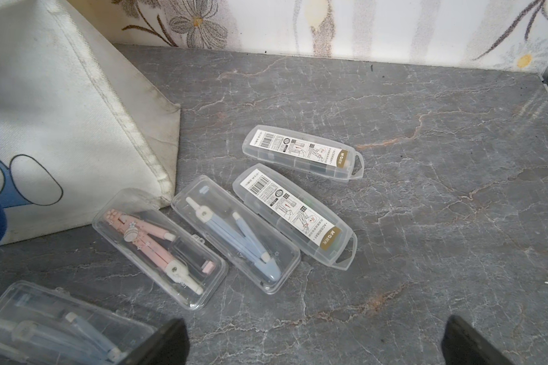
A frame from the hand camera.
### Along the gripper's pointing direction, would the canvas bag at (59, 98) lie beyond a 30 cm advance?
No

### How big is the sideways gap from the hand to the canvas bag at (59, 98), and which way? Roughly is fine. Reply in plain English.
The TCP must translate sideways to align with the canvas bag at (59, 98), by 20 cm left.

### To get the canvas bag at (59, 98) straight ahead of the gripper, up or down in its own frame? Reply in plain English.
To aim directly at the canvas bag at (59, 98), the end effector must shift, in its own frame, up.

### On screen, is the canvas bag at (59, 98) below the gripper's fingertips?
No.

